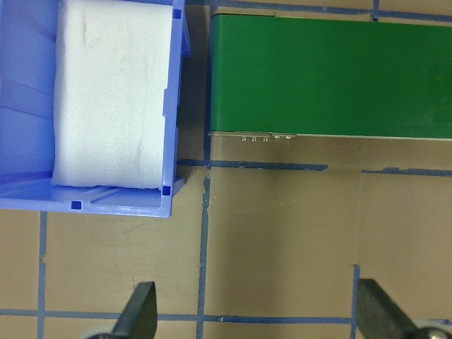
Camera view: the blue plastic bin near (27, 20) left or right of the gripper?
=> Left.
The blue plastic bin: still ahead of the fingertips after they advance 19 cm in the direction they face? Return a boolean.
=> True
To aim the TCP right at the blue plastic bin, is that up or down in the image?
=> Up.
